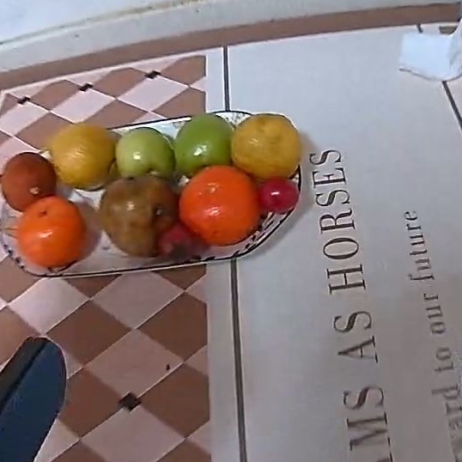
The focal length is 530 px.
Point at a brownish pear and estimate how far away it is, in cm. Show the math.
Pixel: (137, 215)
Edge pixels: (138, 176), (138, 257)
Span in pixels = 257 - 176 = 81 px
Actual span ≈ 6.3 cm
Depth = focal length * actual span / span in pixels = 530 * 6.3 / 81 = 41.2 cm
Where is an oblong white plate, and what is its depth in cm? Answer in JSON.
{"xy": [250, 245], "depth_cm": 41.2}
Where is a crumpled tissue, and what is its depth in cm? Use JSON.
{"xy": [432, 57], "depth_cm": 52.8}
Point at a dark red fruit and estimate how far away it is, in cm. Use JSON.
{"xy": [28, 180], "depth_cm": 43.1}
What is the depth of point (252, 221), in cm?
40.7
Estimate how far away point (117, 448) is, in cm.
34.9
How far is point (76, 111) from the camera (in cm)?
56.4
